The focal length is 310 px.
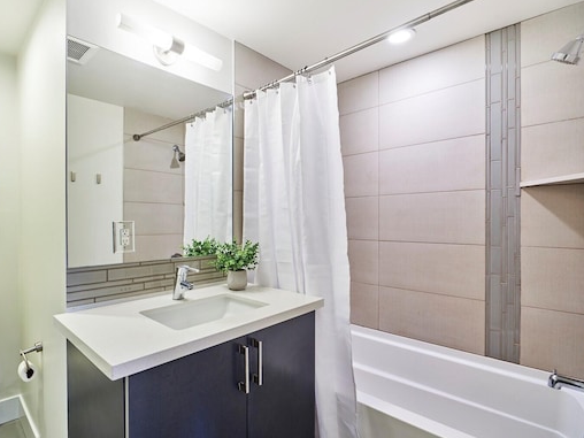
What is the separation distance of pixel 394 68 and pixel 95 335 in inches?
91.6

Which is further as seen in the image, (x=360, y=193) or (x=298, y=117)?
(x=360, y=193)

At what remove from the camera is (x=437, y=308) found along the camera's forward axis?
6.70 ft

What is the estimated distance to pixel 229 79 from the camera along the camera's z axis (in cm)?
181

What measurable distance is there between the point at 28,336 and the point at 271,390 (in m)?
1.45

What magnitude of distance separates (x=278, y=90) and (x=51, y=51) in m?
1.07

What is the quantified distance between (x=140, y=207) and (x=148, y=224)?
0.30 feet

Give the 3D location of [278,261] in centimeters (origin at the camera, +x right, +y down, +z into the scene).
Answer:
(-8, 23, 167)

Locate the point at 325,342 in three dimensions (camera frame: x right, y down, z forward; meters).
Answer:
(0.16, 0.60, 1.52)

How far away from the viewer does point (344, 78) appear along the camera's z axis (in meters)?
2.45

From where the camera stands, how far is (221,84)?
1765 mm

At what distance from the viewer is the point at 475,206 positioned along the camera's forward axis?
192 centimetres

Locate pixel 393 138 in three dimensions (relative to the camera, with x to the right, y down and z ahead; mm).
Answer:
(691, -555, 2227)

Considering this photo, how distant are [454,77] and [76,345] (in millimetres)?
2360

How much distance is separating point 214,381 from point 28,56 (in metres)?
1.94

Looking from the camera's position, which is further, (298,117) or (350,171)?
(350,171)

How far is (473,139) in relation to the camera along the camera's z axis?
193 centimetres

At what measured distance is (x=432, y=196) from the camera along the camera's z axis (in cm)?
207

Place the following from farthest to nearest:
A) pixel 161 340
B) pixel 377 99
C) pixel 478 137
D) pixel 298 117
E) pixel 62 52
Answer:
pixel 377 99, pixel 478 137, pixel 298 117, pixel 62 52, pixel 161 340

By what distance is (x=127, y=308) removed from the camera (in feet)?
4.01

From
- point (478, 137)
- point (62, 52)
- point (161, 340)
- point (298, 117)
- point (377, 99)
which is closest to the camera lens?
point (161, 340)

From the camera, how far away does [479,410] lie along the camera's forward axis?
1.76 m

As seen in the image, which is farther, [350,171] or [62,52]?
[350,171]
